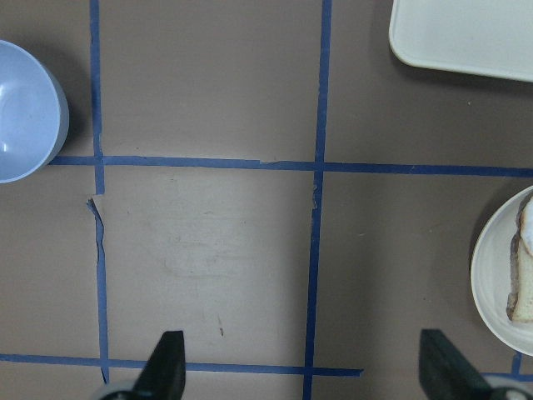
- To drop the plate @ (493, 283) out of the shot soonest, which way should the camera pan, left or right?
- Left
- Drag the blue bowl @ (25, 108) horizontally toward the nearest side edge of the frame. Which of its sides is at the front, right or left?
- Left
